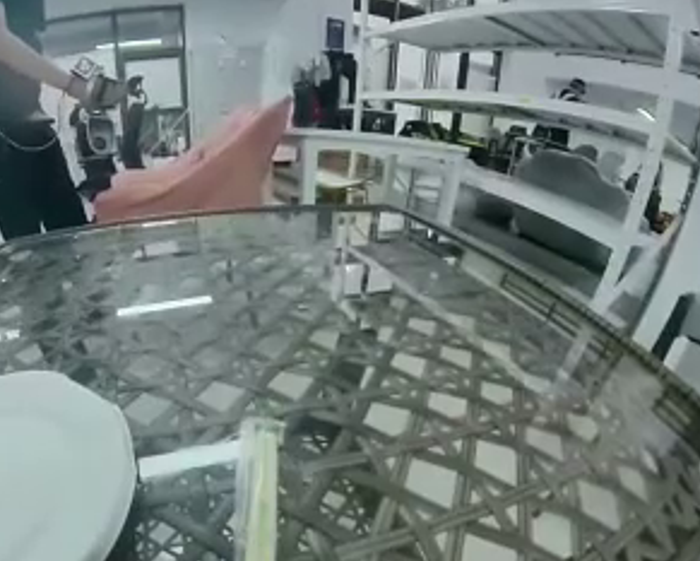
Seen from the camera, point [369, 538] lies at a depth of 12.2 cm.
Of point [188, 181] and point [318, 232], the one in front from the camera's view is point [318, 232].
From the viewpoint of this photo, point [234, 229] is 45.6 cm away.
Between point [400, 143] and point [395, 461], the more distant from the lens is point [400, 143].
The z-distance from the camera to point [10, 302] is 25.6 cm.
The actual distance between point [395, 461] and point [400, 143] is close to 162.5 cm.
